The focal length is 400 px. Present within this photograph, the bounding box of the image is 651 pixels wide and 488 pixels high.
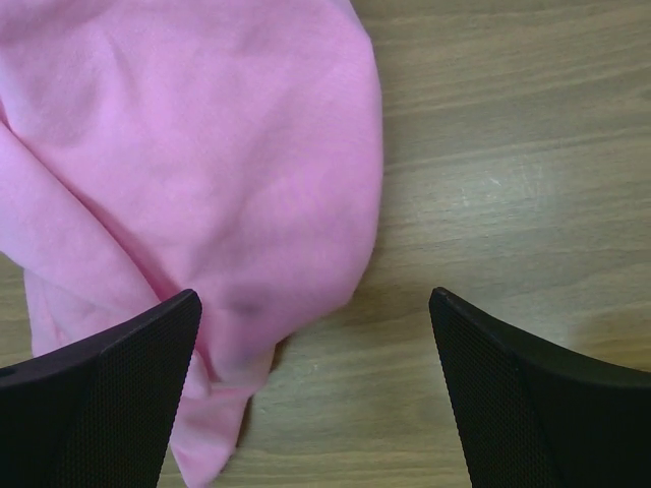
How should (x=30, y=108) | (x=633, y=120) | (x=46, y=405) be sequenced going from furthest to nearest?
1. (x=633, y=120)
2. (x=30, y=108)
3. (x=46, y=405)

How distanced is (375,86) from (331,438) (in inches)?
6.87

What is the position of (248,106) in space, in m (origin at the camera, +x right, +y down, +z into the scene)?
(-0.031, -0.054, 0.155)

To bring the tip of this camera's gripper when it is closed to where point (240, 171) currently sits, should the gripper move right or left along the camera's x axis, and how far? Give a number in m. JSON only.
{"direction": "left", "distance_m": 0.029}

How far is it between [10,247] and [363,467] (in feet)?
0.621

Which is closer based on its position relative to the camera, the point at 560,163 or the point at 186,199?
the point at 186,199

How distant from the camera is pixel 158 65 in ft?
0.476

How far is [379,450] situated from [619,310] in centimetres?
13.6

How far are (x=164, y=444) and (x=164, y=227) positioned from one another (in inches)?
3.11

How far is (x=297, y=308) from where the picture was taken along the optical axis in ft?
0.561

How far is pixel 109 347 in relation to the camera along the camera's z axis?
9.2 centimetres

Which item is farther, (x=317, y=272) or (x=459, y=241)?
(x=459, y=241)

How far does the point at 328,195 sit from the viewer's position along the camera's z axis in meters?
0.170

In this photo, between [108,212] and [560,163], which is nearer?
[108,212]

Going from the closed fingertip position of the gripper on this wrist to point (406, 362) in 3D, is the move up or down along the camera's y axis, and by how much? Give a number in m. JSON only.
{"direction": "down", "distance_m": 0.039}

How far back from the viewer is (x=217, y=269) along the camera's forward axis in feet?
0.539

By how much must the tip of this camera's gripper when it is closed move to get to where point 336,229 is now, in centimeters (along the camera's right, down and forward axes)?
(0.9, -2.7, 2.3)

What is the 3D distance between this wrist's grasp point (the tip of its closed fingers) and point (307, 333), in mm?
66

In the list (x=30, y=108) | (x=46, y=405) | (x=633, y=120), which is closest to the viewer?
(x=46, y=405)

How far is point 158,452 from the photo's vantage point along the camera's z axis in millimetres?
113

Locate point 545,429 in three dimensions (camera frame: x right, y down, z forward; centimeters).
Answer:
(3.9, 3.3, 7.0)

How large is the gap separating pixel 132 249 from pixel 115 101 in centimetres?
5.6

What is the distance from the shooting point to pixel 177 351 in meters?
0.128

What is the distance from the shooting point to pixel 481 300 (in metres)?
0.196

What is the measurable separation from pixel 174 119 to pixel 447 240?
134mm

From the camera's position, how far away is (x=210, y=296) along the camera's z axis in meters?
0.166

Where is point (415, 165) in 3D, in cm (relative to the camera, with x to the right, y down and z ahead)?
(4.3, -4.0, 19.8)
